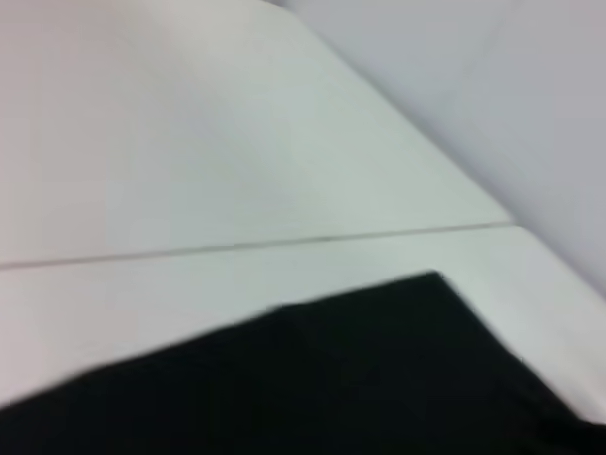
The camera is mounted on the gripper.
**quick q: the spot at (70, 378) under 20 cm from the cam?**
no

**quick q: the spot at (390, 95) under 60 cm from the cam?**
no

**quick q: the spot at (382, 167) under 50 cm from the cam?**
no

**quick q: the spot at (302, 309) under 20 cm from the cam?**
no

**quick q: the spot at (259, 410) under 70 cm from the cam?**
yes

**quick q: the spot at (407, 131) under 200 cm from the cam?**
yes

